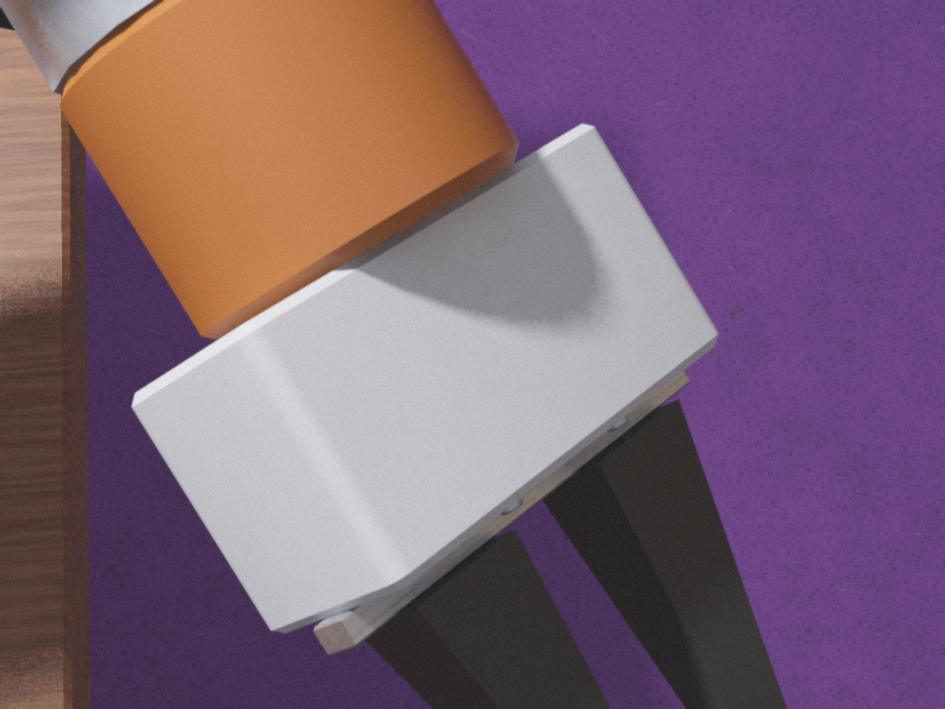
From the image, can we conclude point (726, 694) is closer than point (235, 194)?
No

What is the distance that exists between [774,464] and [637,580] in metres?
0.803

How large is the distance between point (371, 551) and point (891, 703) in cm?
86.0

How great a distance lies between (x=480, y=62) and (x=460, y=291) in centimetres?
92.4

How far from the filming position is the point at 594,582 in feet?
3.764

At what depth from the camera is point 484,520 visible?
1.117 ft

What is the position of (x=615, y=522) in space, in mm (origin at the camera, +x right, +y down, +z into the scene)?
(28, 33, 381)

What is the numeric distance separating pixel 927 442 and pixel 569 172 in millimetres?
846

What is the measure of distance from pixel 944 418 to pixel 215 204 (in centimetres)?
91.1

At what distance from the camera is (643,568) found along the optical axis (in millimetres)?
382

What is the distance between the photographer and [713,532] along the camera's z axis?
393mm

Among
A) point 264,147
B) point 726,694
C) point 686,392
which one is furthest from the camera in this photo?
point 686,392

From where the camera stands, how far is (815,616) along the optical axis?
1142 mm

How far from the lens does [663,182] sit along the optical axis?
1.233 m

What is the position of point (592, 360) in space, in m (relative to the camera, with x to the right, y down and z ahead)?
(0.023, 0.001, 0.367)

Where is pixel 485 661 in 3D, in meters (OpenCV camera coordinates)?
(0.002, 0.056, 0.348)

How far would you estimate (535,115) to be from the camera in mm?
1247

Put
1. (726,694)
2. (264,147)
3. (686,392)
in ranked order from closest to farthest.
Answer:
1. (264,147)
2. (726,694)
3. (686,392)

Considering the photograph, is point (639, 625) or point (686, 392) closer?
point (639, 625)

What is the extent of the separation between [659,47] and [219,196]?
3.138 feet

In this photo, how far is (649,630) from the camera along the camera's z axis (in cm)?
38.9

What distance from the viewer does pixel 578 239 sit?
375 mm

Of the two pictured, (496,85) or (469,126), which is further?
(496,85)
